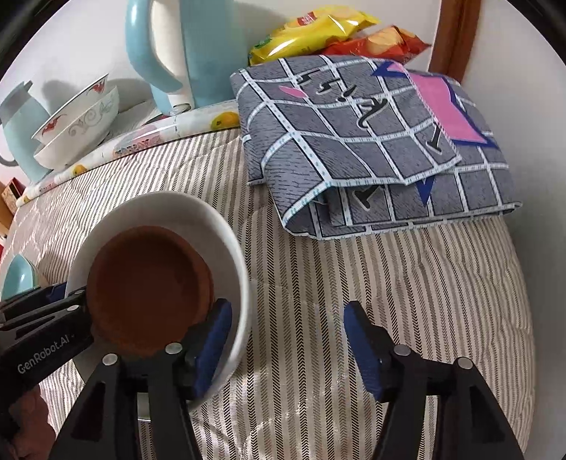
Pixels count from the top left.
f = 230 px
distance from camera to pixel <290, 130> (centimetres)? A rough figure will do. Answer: 13 centimeters.
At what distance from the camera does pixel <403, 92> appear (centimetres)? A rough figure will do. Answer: 16 centimeters.
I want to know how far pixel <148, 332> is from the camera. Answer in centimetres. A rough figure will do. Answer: 9 centimeters.
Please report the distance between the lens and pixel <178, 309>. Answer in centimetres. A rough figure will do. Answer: 10 centimeters.
